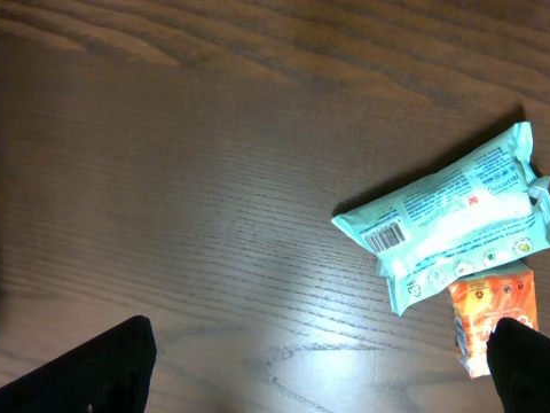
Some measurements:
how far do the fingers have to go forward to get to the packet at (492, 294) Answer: 11.6 cm or so.
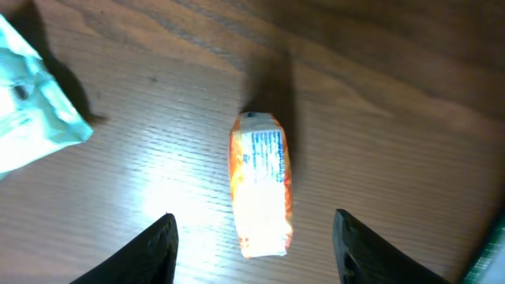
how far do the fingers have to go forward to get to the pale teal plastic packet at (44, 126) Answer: 6.5 cm or so.
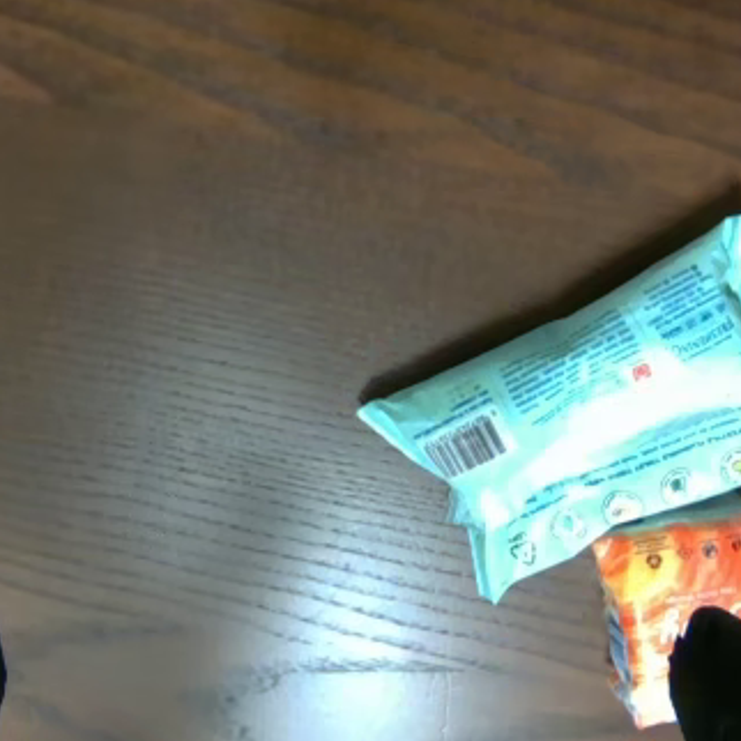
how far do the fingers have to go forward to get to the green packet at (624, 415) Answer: 13.1 cm or so.
